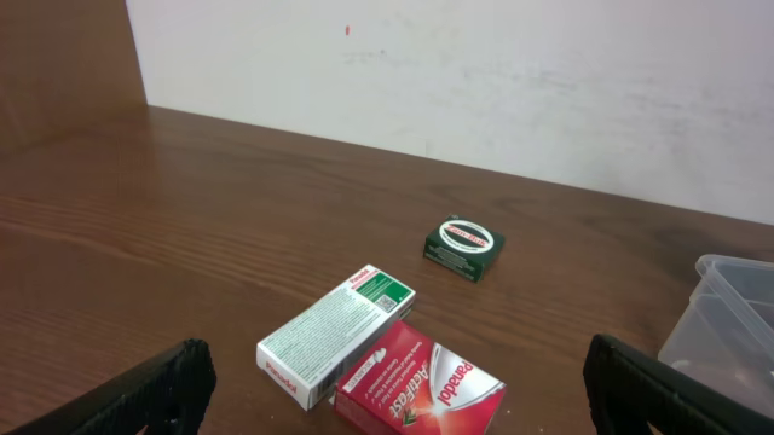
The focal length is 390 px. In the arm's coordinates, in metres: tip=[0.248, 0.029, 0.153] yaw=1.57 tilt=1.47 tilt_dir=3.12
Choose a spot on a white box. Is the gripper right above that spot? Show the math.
White box: at (340, 332)
Spot straight below the gripper: below the image
Error right in the image ≈ -0.015 m
Error up in the image ≈ 0.129 m
Image right, in the arm's axes = (cos(yaw), sin(yaw)) = (cos(1.57), sin(1.57)) = (0.001, 1.000)
Image up, in the arm's axes = (-sin(yaw), cos(yaw)) = (-1.000, 0.001)
Move = error right × image right + error up × image up = -0.015 × (0.001, 1.000) + 0.129 × (-1.000, 0.001) = (-0.129, -0.015) m
New position = tip + move = (0.248, 0.029) + (-0.129, -0.015) = (0.119, 0.014) m
Distance to move = √((-0.129)² + (-0.015)²) = 0.130 m
Lined up (within 0.02 m)? 0.130 ≥ 0.02, so no
